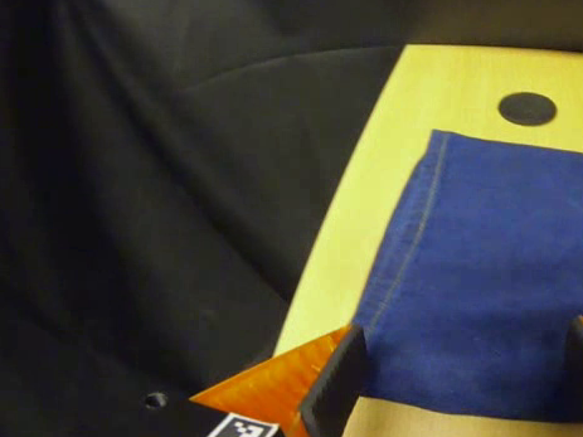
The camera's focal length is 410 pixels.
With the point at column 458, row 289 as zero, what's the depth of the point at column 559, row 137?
About 1.9 inches.
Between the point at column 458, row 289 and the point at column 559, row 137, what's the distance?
About 6.4 inches.
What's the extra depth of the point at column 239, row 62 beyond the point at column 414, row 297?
About 10.9 inches.
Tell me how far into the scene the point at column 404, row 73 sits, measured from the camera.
About 14.2 inches.
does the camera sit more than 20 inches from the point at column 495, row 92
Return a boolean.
False
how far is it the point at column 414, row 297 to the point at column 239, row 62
About 15.9 inches.
